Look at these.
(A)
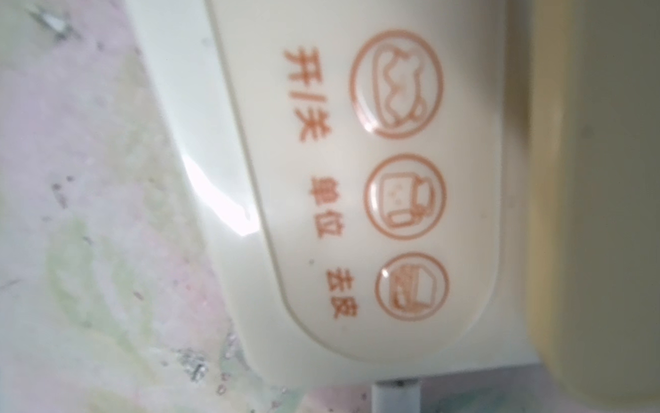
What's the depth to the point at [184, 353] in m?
0.091

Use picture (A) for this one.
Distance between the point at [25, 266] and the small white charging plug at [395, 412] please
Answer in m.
0.087

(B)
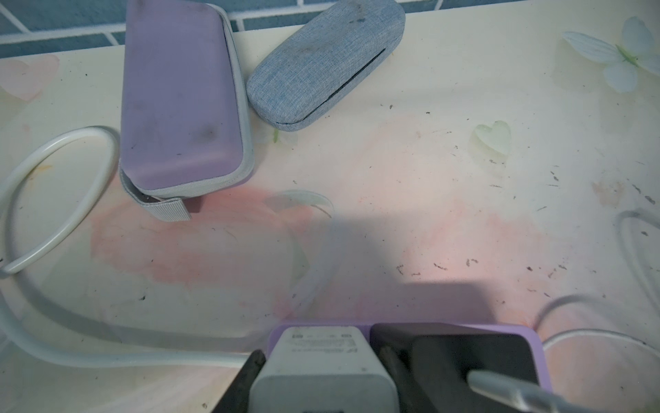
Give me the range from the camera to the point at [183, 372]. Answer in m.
0.143

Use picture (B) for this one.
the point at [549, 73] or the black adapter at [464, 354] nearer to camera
black adapter at [464, 354]

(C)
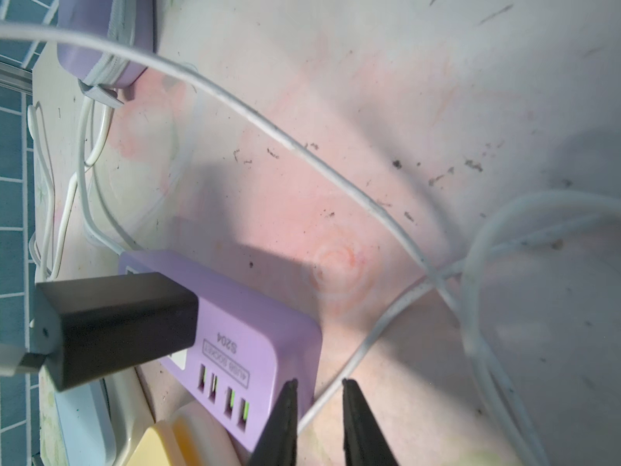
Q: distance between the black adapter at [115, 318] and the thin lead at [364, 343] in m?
0.102

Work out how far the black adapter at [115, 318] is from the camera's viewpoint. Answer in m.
0.103

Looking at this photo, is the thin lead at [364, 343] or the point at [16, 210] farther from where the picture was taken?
point at [16, 210]

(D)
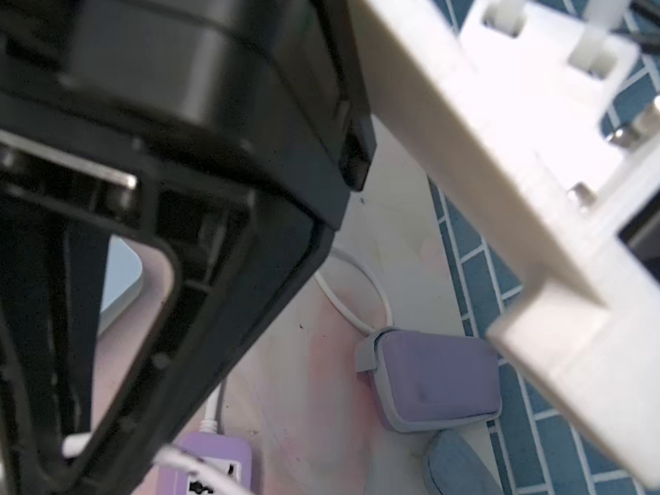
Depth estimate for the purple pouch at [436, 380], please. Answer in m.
0.442

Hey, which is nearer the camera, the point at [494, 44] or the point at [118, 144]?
point at [118, 144]

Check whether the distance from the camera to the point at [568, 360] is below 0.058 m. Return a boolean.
False

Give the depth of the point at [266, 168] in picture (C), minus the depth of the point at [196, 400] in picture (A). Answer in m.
0.051

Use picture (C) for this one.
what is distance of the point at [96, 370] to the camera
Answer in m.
0.101

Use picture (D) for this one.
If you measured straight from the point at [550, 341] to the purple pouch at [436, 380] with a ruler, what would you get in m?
0.378

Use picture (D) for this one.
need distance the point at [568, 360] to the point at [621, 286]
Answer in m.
0.014

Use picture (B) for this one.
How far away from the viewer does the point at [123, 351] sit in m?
0.144

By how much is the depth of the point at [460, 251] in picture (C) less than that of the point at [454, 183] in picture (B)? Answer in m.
0.094

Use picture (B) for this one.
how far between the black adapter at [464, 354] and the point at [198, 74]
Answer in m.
0.213

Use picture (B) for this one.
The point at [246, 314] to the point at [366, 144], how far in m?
0.151

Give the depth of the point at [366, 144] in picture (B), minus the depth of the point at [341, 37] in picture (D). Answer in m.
0.105

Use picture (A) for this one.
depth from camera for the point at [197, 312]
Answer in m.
0.086

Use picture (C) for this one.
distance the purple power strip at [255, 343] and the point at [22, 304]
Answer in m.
0.718

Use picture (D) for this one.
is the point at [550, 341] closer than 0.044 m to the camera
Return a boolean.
False

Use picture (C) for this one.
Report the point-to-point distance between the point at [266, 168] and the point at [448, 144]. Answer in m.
0.091

